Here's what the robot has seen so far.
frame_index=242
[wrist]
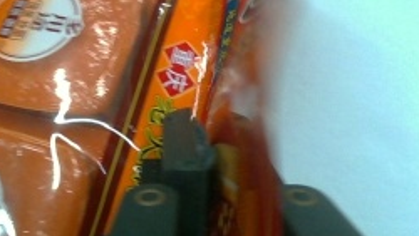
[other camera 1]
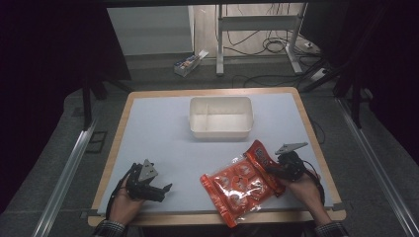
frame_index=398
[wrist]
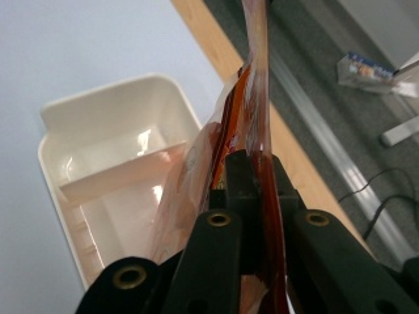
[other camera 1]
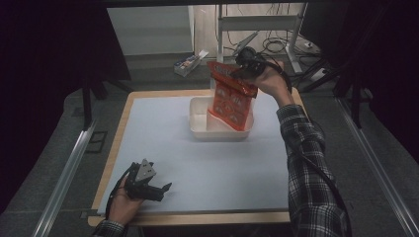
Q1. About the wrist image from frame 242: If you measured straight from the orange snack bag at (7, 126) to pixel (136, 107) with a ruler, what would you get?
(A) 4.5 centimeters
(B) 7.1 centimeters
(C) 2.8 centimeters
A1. (A)

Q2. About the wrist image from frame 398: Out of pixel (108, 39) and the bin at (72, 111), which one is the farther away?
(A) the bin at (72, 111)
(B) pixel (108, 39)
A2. (B)

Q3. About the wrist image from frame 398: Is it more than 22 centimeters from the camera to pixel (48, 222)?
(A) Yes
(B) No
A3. (A)

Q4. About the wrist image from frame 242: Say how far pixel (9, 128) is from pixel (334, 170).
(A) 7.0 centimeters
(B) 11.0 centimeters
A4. (B)

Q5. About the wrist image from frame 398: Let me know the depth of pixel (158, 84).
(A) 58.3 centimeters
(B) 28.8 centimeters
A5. (B)

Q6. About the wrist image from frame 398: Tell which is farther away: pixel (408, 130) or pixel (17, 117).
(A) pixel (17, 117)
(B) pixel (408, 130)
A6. (B)

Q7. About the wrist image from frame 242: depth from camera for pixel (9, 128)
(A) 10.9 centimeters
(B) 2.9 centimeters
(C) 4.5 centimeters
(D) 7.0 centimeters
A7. (A)

